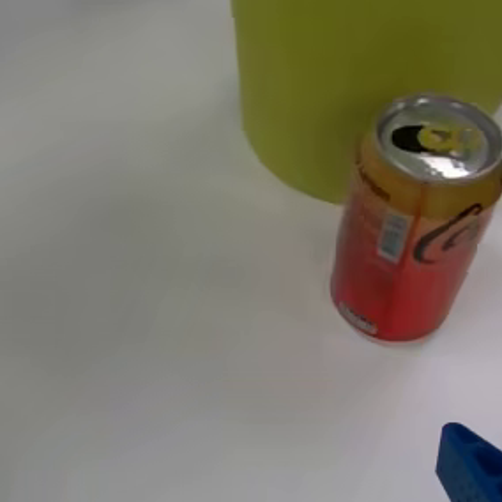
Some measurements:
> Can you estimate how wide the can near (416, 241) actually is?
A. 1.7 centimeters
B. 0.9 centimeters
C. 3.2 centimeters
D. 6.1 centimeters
D.
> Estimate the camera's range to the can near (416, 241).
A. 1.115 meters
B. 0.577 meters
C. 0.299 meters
C.
